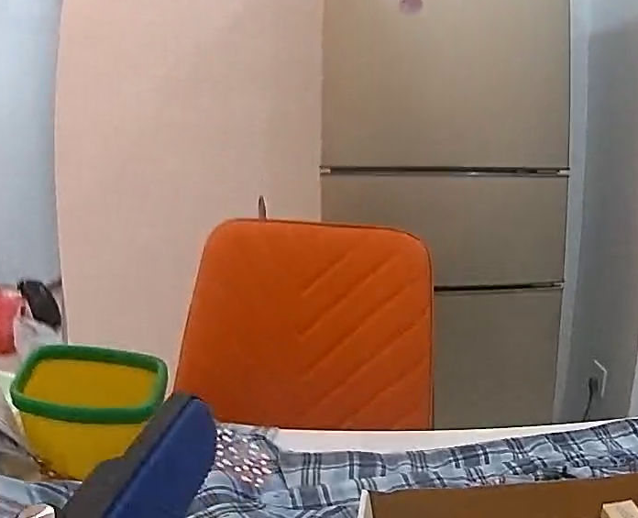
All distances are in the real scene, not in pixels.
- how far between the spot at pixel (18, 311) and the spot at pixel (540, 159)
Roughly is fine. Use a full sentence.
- The estimated distance from the spot at pixel (540, 159) to the spot at pixel (18, 311) is 242 centimetres.
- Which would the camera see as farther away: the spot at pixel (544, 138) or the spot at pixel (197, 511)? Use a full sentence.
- Of the spot at pixel (544, 138) and the spot at pixel (197, 511), the one sitting further away is the spot at pixel (544, 138).
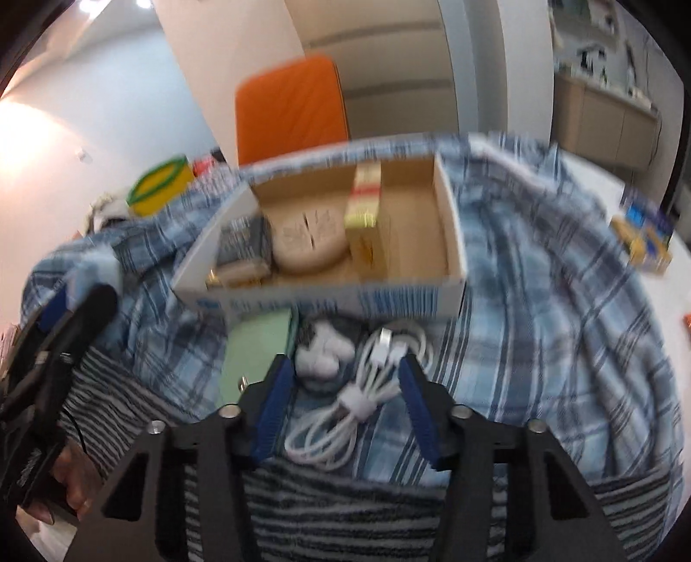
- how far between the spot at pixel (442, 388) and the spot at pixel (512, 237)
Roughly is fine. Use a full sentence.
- The estimated distance from the spot at pixel (512, 237) to the spot at pixel (442, 388) is 17 centimetres.
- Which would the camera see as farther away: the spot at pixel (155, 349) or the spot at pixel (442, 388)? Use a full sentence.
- Of the spot at pixel (155, 349) and the spot at pixel (442, 388), the one sitting further away is the spot at pixel (155, 349).
